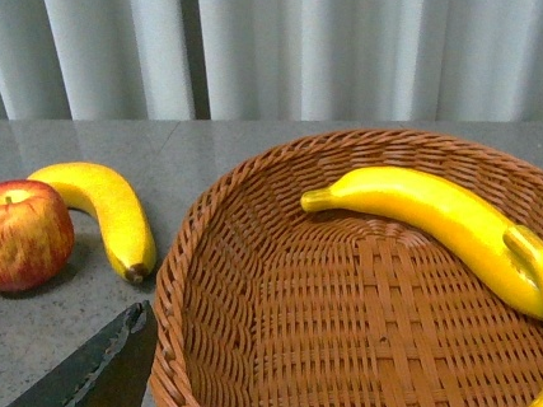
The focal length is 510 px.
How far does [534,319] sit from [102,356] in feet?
0.916

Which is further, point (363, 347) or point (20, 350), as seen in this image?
point (20, 350)

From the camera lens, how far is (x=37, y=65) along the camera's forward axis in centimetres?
63.2

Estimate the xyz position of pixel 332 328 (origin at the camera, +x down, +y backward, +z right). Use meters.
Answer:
(0.073, -0.292, 0.036)

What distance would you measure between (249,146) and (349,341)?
308 millimetres

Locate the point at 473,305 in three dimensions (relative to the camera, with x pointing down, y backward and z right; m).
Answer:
(0.063, -0.303, 0.124)

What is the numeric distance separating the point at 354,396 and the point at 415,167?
0.201 meters

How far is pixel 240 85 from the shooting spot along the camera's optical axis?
0.626 m

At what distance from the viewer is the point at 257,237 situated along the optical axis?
0.353m

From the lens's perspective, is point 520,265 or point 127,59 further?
point 127,59

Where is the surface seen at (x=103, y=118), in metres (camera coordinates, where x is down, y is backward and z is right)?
(-0.107, -0.651, -0.211)

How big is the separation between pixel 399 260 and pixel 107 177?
0.239 metres

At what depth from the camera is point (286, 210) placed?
381mm

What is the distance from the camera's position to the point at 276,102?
0.649m

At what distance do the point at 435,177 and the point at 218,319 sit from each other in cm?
19.6

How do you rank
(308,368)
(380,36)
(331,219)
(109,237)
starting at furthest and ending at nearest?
(380,36) → (331,219) → (109,237) → (308,368)

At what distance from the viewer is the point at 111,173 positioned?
422 millimetres

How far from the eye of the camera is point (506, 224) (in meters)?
0.315

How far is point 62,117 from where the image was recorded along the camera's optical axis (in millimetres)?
669

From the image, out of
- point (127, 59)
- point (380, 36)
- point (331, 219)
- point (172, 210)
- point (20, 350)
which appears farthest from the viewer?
point (127, 59)

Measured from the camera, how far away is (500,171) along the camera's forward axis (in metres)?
0.356

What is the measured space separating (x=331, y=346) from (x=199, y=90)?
1.405 feet

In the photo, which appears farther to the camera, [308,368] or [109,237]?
[109,237]
